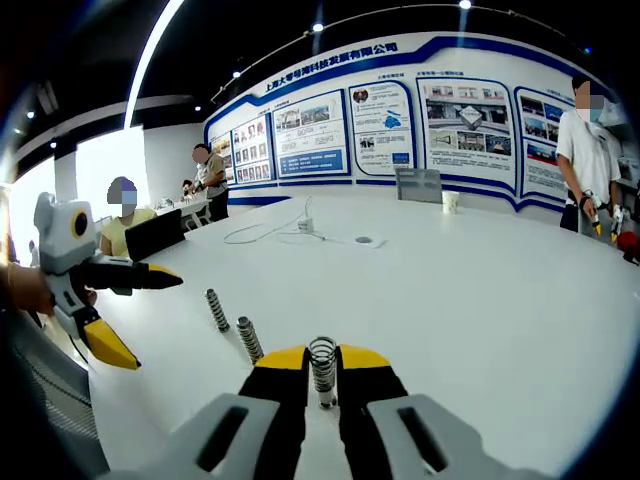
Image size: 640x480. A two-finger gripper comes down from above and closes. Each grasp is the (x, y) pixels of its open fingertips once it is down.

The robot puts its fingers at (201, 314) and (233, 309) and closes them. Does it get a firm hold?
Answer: Yes

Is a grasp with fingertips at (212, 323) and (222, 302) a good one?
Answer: Yes

